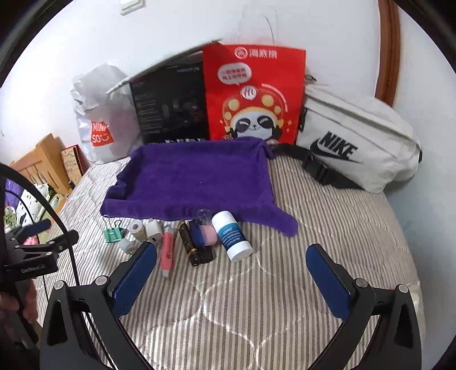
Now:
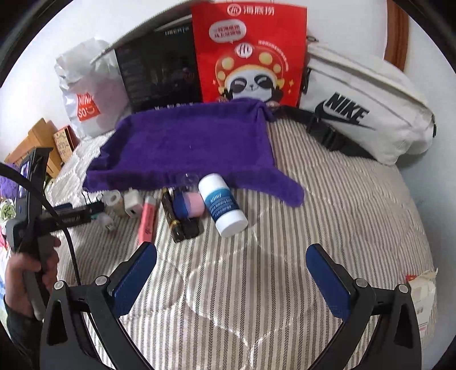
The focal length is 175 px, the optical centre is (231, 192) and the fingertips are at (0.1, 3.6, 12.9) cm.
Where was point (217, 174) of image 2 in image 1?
[227, 210]
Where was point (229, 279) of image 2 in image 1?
[238, 294]
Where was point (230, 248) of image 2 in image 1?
[238, 270]
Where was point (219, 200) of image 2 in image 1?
[230, 233]
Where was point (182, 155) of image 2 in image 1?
[192, 189]
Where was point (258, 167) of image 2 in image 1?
[260, 203]
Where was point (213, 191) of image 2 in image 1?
[224, 225]
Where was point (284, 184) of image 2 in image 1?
[282, 219]
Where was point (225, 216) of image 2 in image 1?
[235, 245]
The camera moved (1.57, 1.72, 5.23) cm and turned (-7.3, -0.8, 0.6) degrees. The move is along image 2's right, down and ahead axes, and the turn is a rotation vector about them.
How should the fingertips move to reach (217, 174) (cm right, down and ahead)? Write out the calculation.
In image 1: (227, 210)
Lens distortion: small
With the camera's turn undone = (227, 210) rotated by (7.3, 0.8, -0.6) degrees = (230, 188)
Shift in y = 188 - 174 = 14 px
Pixels from centre = 188 - 192 = -4 px
Depth = (focal length * move down - pixels from centre * move ahead) / shift = (175 * 1.72 - (-4) * 5.23) / 14 = (301 - (-20.92)) / 14 = 321.92 / 14 = 23.0 cm
Right of the camera = (x - centre x) * depth / focal length = (217 - 231) * 23.0 / 175 = -1.8 cm
Down from the camera = (y - centre y) * depth / focal length = (174 - 192) * 23.0 / 175 = -2.4 cm
From the fingertips = (right, down, depth) - fingertips = (-1.8, -2.4, 23.0) - (0.1, 3.6, 12.9) = (-1.9, -6.0, 10.1) cm
Between the fingers? no
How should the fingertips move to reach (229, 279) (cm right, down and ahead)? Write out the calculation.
In image 1: (238, 294)
Lens distortion: too large to triangulate
Depth: about 17.5 cm
Right of the camera: about -0.2 cm
Down from the camera: about 9.5 cm
From the fingertips = (right, down, depth) - fingertips = (-0.2, 9.5, 17.5) - (0.1, 3.6, 12.9) = (-0.3, 5.9, 4.6) cm
Between the fingers? no
